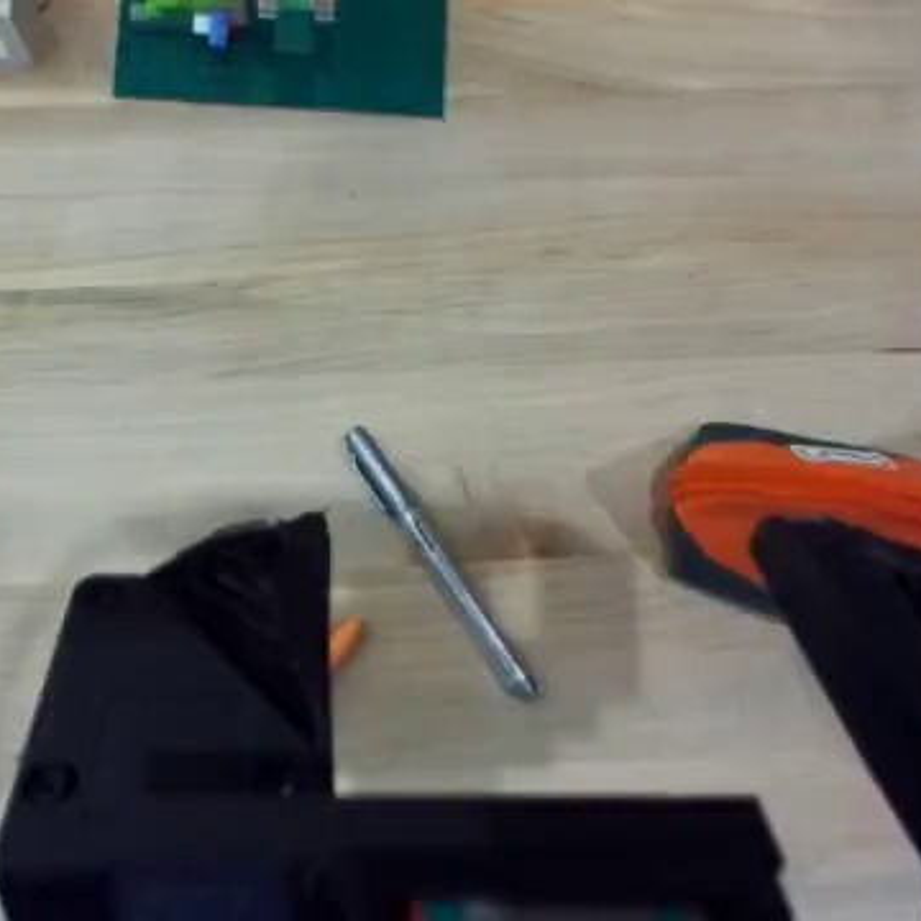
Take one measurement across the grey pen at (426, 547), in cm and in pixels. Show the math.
Actual size: about 14.2 cm
Edges: (349, 433), (529, 697)
Size in pixels = sqrt((529 - 349)^2 + (697 - 433)^2) = 320 px
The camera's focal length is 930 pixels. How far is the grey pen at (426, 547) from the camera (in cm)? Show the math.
Depth = focal length * actual size / size in pixels = 930 * 14.2 / 320 = 41.3 cm
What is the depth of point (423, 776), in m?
0.413
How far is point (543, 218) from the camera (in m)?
0.451
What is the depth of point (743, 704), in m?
0.422
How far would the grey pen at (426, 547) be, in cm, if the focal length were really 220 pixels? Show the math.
Depth = focal length * actual size / size in pixels = 220 * 14.2 / 320 = 9.8 cm
